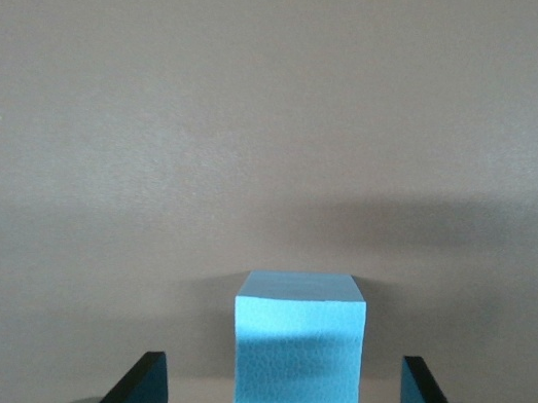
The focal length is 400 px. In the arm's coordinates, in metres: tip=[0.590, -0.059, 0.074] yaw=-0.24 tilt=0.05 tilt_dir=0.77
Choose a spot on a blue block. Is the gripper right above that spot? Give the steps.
Blue block: pixel (297, 346)
Going straight down, the gripper lands at: (285, 370)
Error right in the image ≈ 0.006 m
Error up in the image ≈ 0.011 m
Image right, in the arm's axes = (cos(yaw), sin(yaw)) = (cos(-0.24), sin(-0.24)) = (0.971, -0.238)
Image up, in the arm's axes = (-sin(yaw), cos(yaw)) = (0.238, 0.971)
Move = error right × image right + error up × image up = 0.006 × (0.971, -0.238) + 0.011 × (0.238, 0.971) = (0.008, 0.009) m
New position = tip + move = (0.590, -0.059) + (0.008, 0.009) = (0.598, -0.050) m
Length of the move = √(0.008² + 0.009²) = 0.012 m
Lined up (within 0.02 m)? 0.012 < 0.02, so yes
